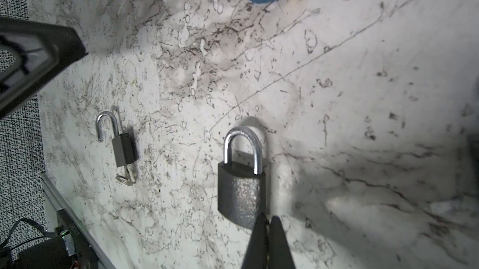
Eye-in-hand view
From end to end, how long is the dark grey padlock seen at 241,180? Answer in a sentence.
The longest side of the dark grey padlock seen at 241,180 is approximately 5.0 cm.
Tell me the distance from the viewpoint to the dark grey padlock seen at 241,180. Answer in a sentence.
Relative to the camera, the dark grey padlock seen at 241,180 sits at a depth of 11.0 cm.
